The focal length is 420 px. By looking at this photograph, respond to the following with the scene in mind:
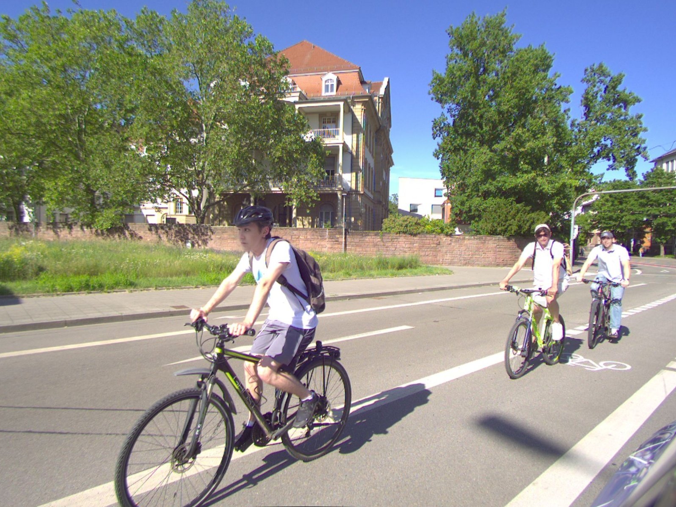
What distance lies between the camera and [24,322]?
699cm

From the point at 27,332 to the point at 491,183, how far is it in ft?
110

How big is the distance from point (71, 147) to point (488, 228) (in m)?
35.5

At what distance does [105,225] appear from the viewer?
30.9 m

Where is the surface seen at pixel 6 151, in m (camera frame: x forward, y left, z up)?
(33.36, 28.05, 8.34)

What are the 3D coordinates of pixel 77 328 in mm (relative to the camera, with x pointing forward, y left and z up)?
(7222, 4688, -1296)

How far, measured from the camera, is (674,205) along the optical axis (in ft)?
244

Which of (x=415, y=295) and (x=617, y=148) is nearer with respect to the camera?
(x=415, y=295)

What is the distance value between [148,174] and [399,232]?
19.9 metres

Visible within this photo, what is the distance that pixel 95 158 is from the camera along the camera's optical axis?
2711cm

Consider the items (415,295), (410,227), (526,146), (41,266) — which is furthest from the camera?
(526,146)

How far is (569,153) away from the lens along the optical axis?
35863mm

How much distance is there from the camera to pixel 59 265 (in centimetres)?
1133

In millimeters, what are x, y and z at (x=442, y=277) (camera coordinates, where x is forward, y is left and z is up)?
(19198, -4657, -1047)

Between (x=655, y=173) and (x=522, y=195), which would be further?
(x=655, y=173)

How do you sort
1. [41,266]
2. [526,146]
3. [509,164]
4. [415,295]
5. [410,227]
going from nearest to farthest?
1. [41,266]
2. [415,295]
3. [410,227]
4. [526,146]
5. [509,164]

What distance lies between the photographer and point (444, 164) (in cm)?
4050

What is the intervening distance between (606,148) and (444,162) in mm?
12769

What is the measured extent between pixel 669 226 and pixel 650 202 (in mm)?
4991

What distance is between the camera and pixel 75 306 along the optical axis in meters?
8.47

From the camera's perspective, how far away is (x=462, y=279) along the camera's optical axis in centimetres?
1881

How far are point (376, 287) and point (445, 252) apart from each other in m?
17.8

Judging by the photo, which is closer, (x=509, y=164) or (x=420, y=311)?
(x=420, y=311)
